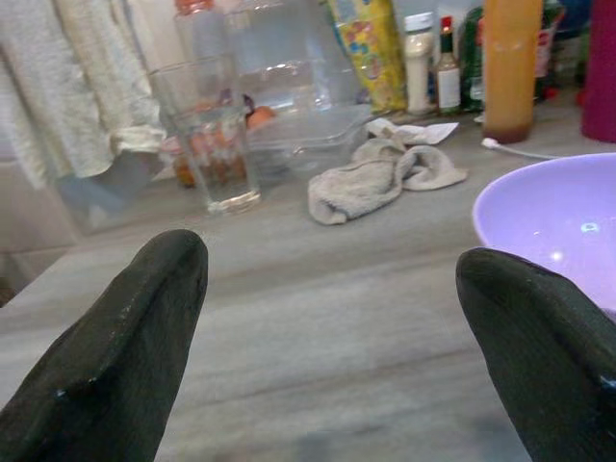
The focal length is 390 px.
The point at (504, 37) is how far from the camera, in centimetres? roughly 37.0 centimetres
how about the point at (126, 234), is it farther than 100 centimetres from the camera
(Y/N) N
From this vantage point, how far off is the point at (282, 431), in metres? roughly 0.175 metres
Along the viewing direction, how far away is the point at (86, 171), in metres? roughly 0.689 metres
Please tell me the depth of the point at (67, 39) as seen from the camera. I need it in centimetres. roughly 60.6 centimetres
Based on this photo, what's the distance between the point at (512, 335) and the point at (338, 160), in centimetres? roughly 34.0 centimetres
